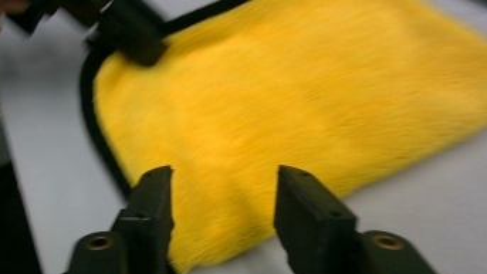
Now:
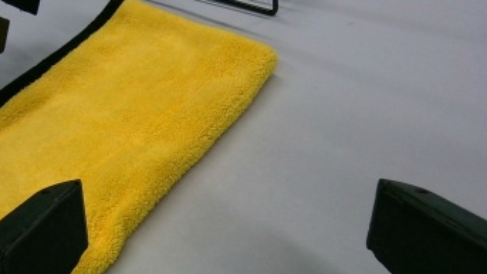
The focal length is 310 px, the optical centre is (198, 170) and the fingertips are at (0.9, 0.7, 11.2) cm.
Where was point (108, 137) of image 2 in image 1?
[286, 109]
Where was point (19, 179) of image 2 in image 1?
[179, 117]
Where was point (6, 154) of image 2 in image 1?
[170, 83]
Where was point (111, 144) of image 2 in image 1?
[288, 119]
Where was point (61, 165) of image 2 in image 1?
[227, 120]
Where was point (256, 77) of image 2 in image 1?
out of view
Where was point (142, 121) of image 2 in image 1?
[331, 107]
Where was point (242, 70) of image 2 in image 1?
[479, 93]
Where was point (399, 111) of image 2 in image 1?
out of view
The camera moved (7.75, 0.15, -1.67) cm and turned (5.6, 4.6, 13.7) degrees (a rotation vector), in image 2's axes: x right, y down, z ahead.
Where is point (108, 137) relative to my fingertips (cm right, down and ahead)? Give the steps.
In image 1: (286, 109)
Lens distortion: small
Without the rotation = (286, 109) rotated by (-5.6, -4.6, -13.7) degrees = (246, 125)
Disparity in x = 246 - 108 = 138 px
Pixels from centre = 246 - 198 = 48 px
Depth = (focal length * move right - pixels from centre * move ahead) / disparity = (310 * 7.75 - 48 * (-1.67)) / 138 = (2402.5 - (-80.16)) / 138 = 2482.66 / 138 = 18.0 cm
Right of the camera = (x - centre x) * depth / focal length = (108 - 198) * 18.0 / 310 = -5.2 cm
Down from the camera = (y - centre y) * depth / focal length = (137 - 170) * 18.0 / 310 = -1.9 cm
From the fingertips = (right, down, depth) - fingertips = (-5.2, -1.9, 18.0) - (0.9, 0.7, 11.2) = (-6.1, -2.6, 6.8) cm
Is that point where the fingertips would close? no
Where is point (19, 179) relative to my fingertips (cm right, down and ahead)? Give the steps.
In image 1: (179, 117)
Lens distortion: small
Without the rotation = (179, 117) rotated by (-5.6, -4.6, -13.7) degrees = (146, 156)
Disparity in x = 146 - 19 = 127 px
Pixels from centre = 146 - 198 = -52 px
Depth = (focal length * move right - pixels from centre * move ahead) / disparity = (310 * 7.75 - (-52) * (-1.67)) / 127 = (2402.5 - 86.84) / 127 = 2315.66 / 127 = 18.2 cm
Right of the camera = (x - centre x) * depth / focal length = (19 - 198) * 18.2 / 310 = -10.5 cm
Down from the camera = (y - centre y) * depth / focal length = (179 - 170) * 18.2 / 310 = 0.5 cm
From the fingertips = (right, down, depth) - fingertips = (-10.5, 0.5, 18.2) - (0.9, 0.7, 11.2) = (-11.4, -0.2, 7.0) cm
Is that point where the fingertips would close? no
